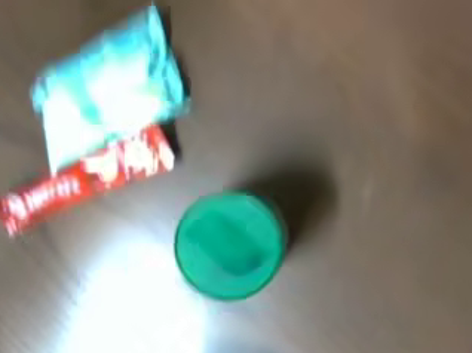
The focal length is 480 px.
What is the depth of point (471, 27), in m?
0.34
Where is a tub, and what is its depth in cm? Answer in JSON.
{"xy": [229, 245], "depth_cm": 28.5}
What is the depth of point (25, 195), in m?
0.39
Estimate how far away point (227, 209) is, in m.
0.29
